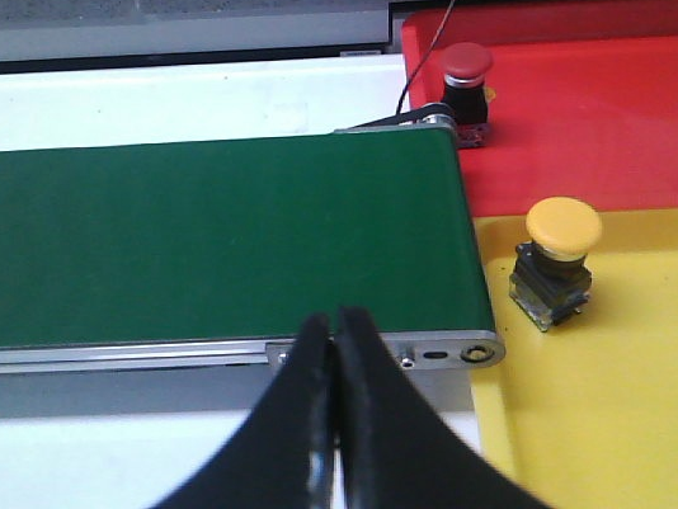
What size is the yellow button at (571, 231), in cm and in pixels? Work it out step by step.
True size ≈ 3.5 cm
Edges: (539, 202), (589, 248)
Size in pixels = √((589 - 539)² + (248 - 202)²) = 68 px
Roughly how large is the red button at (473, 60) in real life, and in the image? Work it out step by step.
True size ≈ 3.5 cm
Edges: (441, 60), (491, 60)
Size in pixels = 491 - 441 = 50 px
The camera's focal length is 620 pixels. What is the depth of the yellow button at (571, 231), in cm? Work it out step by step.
Distance = focal length · true size / size in pixels = 620 · 3.5 / 68 = 31.9 cm
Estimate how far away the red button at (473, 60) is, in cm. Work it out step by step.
Distance = focal length · true size / size in pixels = 620 · 3.5 / 50 = 43.4 cm
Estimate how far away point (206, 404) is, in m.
0.357
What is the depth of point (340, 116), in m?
0.531
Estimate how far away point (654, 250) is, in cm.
39.9
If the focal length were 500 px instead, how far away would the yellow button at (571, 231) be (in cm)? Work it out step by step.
Distance = focal length · true size / size in pixels = 500 · 3.5 / 68 = 25.7 cm
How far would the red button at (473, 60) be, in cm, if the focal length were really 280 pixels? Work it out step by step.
Distance = focal length · true size / size in pixels = 280 · 3.5 / 50 = 19.6 cm
